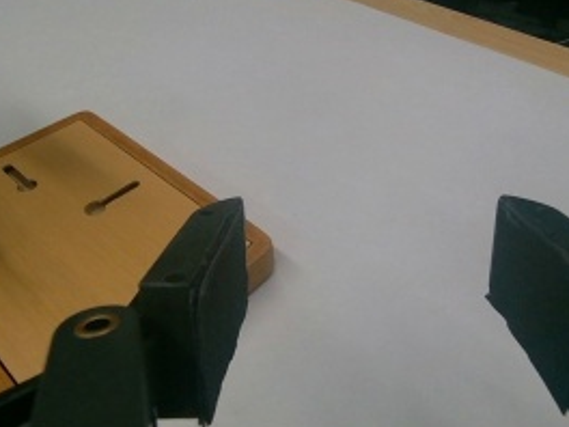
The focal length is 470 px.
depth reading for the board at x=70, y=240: 0.23 meters
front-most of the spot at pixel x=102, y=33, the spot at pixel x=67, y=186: the spot at pixel x=67, y=186
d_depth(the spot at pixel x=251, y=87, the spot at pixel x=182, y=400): 0.28 meters
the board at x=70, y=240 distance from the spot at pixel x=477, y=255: 0.20 meters
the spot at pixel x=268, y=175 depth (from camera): 0.28 meters
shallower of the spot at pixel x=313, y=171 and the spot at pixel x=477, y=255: the spot at pixel x=477, y=255
